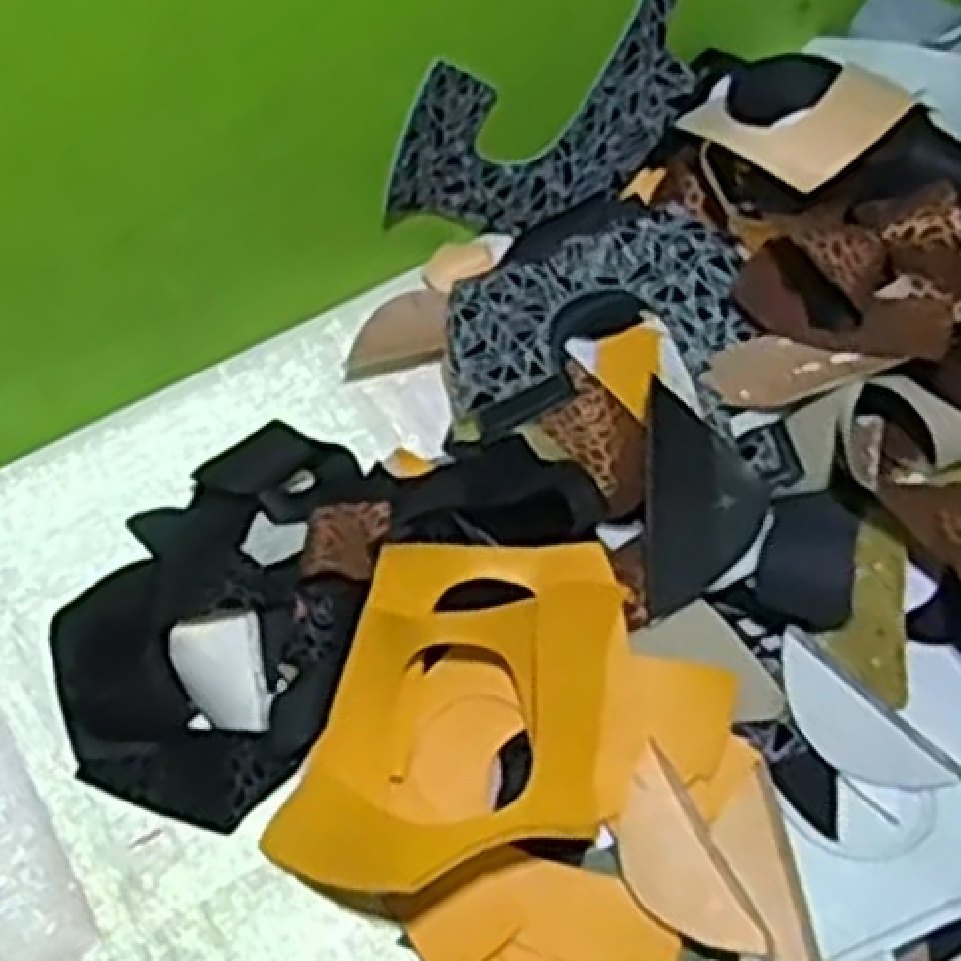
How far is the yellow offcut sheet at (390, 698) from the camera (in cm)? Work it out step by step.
Edge pixels: (271, 820), (608, 818)
Actual span: about 16.2 cm
Span in the image = sqrt((608 - 271)^2 + (820 - 818)^2) = 337 px
Focal length: about 1370 px
Depth = focal length * actual span / span in the image = 1370 * 16.2 / 337 = 65.9 cm
